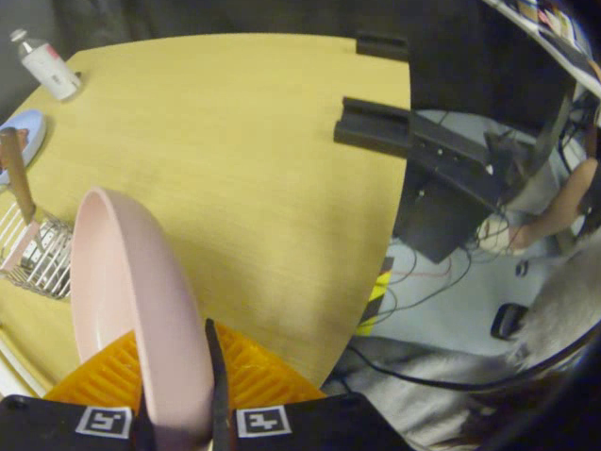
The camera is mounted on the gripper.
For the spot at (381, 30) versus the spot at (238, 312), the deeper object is the spot at (381, 30).
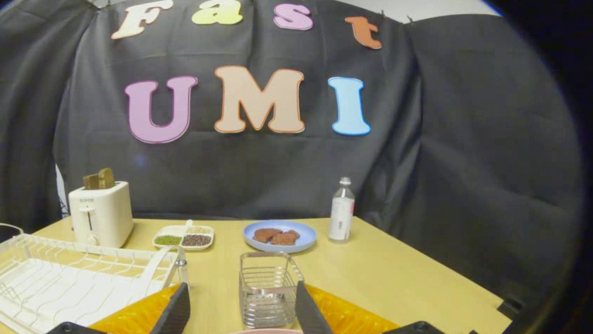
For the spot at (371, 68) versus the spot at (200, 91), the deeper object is the spot at (371, 68).
